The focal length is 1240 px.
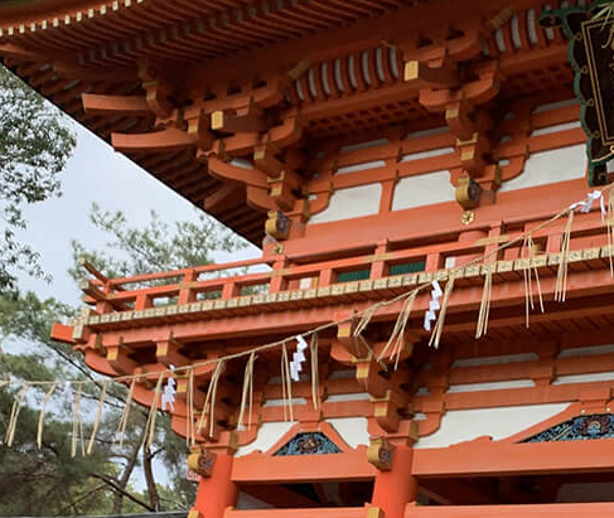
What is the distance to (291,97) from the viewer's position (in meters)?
10.4

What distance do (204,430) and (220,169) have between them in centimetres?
226

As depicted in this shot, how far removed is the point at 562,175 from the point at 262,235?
4593 millimetres

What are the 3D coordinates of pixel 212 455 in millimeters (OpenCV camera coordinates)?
(-759, 1586, 10061)

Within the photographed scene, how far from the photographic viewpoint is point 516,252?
27.6ft

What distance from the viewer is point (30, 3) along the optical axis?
33.4 ft

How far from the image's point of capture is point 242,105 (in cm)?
1038

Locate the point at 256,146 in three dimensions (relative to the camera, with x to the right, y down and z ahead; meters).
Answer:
(-0.41, -0.94, 10.65)

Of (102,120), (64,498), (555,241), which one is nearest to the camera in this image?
(555,241)

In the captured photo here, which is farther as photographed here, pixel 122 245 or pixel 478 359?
pixel 122 245

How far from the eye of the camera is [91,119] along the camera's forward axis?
11.6 m

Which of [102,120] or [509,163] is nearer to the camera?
[509,163]

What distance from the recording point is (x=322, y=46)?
996 centimetres

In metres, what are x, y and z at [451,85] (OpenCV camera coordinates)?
(1.10, -1.31, 9.45)

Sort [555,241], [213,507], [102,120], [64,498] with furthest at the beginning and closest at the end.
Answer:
[64,498]
[102,120]
[213,507]
[555,241]

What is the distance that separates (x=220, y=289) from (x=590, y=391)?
3443 millimetres

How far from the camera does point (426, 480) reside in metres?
9.22

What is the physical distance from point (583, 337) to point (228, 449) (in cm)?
313

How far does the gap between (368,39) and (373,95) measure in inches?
19.0

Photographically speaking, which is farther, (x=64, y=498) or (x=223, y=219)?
(x=64, y=498)

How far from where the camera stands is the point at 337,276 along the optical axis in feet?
32.1

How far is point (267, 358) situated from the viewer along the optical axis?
982 centimetres

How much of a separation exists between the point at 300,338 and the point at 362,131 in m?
2.94
